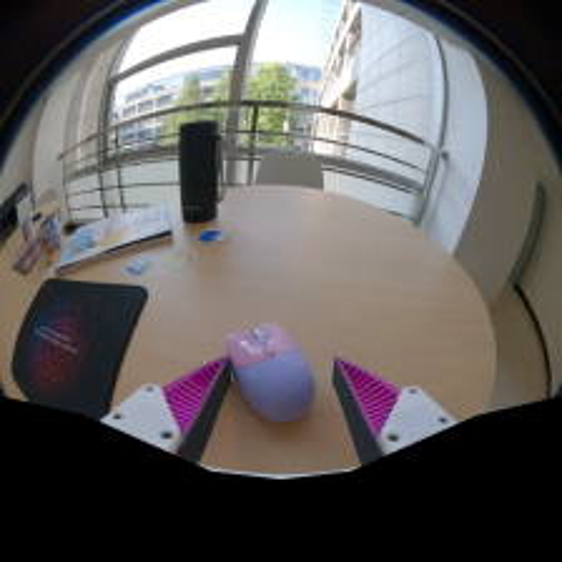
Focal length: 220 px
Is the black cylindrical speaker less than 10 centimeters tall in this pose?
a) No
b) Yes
a
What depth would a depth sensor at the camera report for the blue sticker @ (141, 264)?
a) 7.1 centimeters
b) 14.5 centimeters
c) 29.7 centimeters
c
